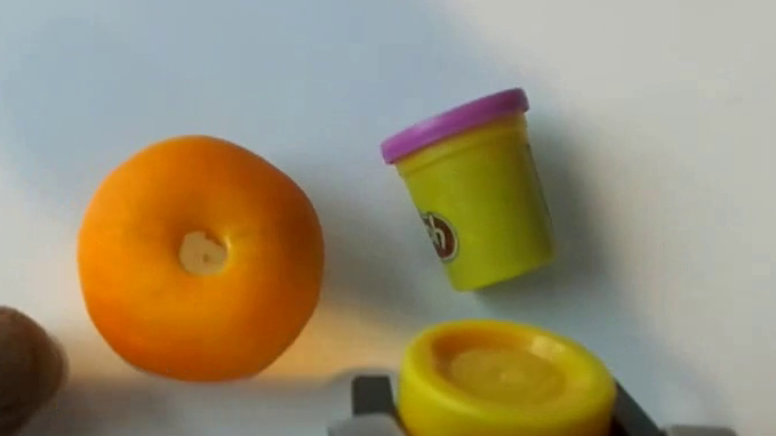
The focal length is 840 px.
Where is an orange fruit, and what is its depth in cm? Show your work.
Position in the image: (201, 255)
Endpoints: (78, 258), (322, 258)
Span in the image = 322 − 78 = 244 px
True span ≈ 7.6 cm
Distance from the camera = focal length × true span / span in the image = 840 × 7.6 / 244 = 26.2 cm
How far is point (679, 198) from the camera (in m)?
0.314
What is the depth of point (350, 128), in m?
0.308
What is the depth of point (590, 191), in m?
0.312
